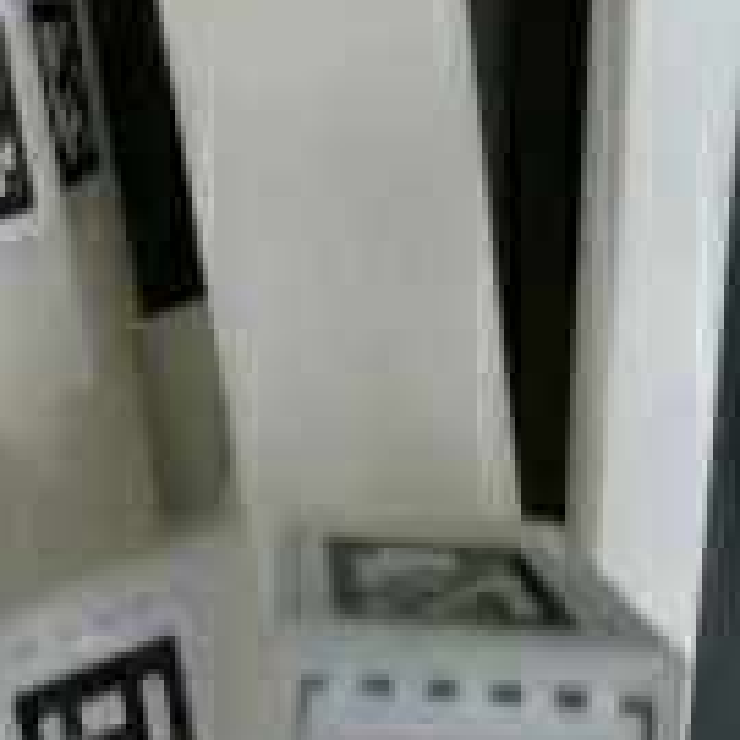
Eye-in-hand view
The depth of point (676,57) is 15.6cm.
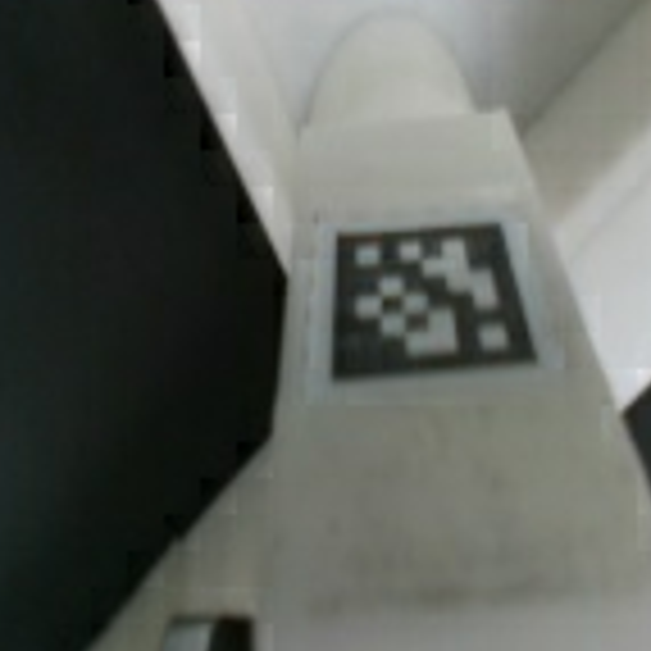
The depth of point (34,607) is 16.6cm.
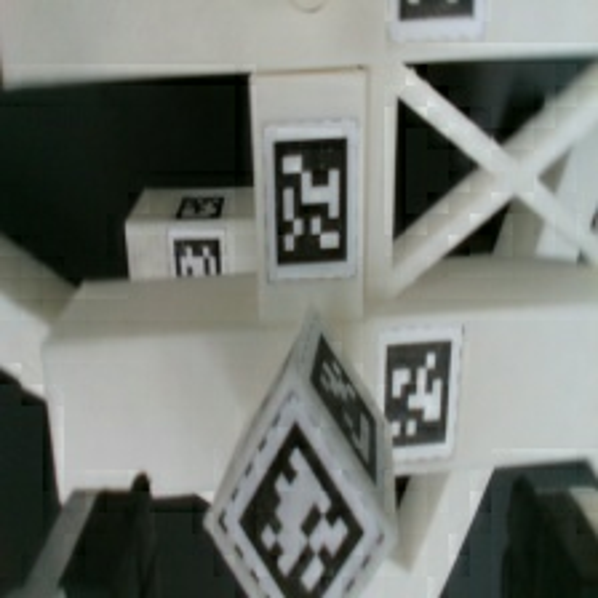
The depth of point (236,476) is 9.1cm.
